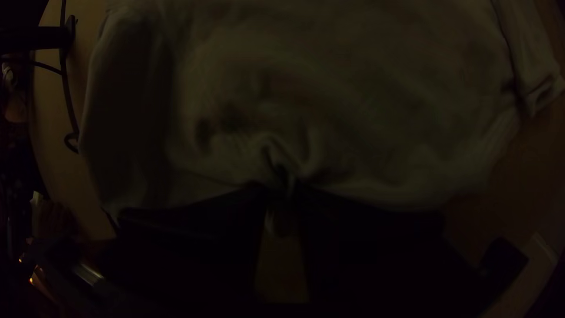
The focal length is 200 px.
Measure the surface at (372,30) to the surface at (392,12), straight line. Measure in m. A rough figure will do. Just about 0.02 m.
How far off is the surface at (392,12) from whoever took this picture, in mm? The camera is 82 mm from the surface at (392,12).
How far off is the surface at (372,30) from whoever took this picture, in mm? That's 81 mm.
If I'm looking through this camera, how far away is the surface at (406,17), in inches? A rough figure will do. Close to 3 in.
